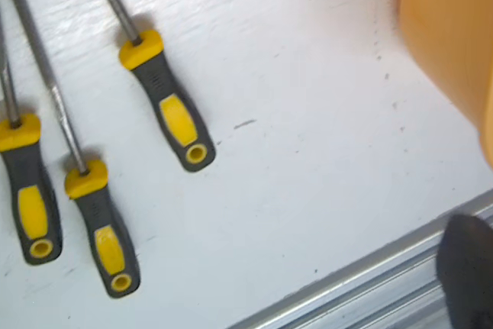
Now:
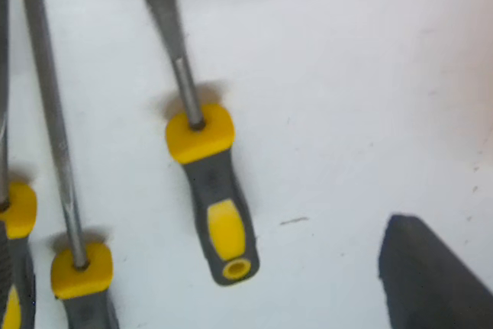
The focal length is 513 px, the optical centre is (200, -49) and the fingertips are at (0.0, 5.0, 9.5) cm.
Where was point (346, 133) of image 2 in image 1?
[258, 41]
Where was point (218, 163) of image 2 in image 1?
[158, 69]
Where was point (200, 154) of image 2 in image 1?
[140, 59]
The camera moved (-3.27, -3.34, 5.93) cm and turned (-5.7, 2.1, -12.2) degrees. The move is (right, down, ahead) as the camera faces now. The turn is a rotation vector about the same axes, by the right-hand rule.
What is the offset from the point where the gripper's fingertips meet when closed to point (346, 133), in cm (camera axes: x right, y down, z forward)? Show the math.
Match in image 1: (258, 41)
Lens distortion: small
Without the rotation = (258, 41) rotated by (5.7, -2.1, 12.2) degrees = (224, -3)
Disparity in y = -3 − 133 = -136 px
Pixels from centre = -3 − (-49) = 46 px
Depth = (focal length × move down − pixels from centre × move ahead) ÷ disparity = (513 × (-3.34) − 46 × 5.93) ÷ (-136) = (-1713.42 − 272.78) ÷ (-136) = -1986.2 ÷ (-136) = 14.6 cm
Right of the camera ≈ 4.2 cm
Down from the camera ≈ 4.8 cm
Offset = (right, down, depth) − fingertips = (4.2, 4.8, 14.6) − (0.0, 5.0, 9.5) = (4.2, -0.2, 5.1) cm
Between the fingers? no
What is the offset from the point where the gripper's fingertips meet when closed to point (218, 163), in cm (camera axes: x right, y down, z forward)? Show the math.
Match in image 1: (158, 69)
Lens distortion: small
Without the rotation = (158, 69) rotated by (5.7, -2.1, 12.2) degrees = (122, 4)
Disparity in y = 4 − 163 = -159 px
Pixels from centre = 4 − (-49) = 53 px
Depth = (focal length × move down − pixels from centre × move ahead) ÷ disparity = (513 × (-3.34) − 53 × 5.93) ÷ (-159) = (-1713.42 − 314.29) ÷ (-159) = -2027.71 ÷ (-159) = 12.8 cm
Right of the camera ≈ 0.5 cm
Down from the camera ≈ 4.9 cm
Offset = (right, down, depth) − fingertips = (0.5, 4.9, 12.8) − (0.0, 5.0, 9.5) = (0.5, -0.1, 3.3) cm
Between the fingers? no
